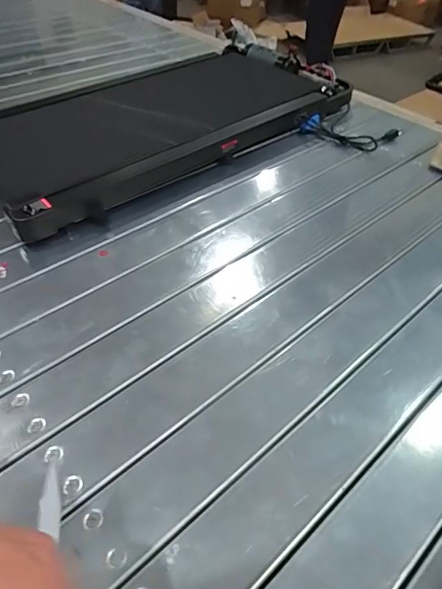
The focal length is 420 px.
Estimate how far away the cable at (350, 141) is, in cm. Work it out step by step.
Endpoints: (298, 121), (395, 139)
Physical span ~ 28.3 cm
Span in pixels = sqrt((395 - 298)**2 + (139 - 121)**2) = 99 px
Depth = focal length * physical span / span in pixels = 420 * 28.3 / 99 = 120.1 cm
